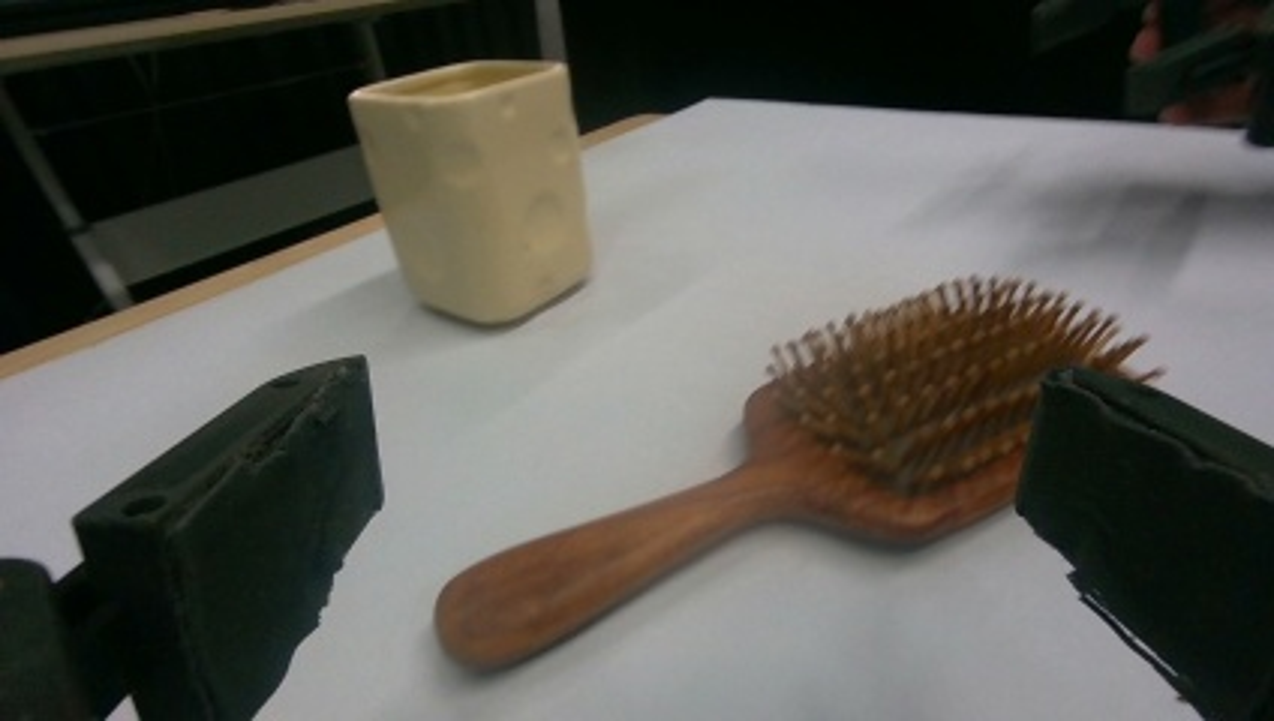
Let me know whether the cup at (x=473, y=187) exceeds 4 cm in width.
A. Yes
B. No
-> A
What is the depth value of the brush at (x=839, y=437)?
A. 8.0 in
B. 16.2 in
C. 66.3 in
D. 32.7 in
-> A
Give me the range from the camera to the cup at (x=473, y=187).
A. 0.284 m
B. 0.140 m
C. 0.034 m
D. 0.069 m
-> A
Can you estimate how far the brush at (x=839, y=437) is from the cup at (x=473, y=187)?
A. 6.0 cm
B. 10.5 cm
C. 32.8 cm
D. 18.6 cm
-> D
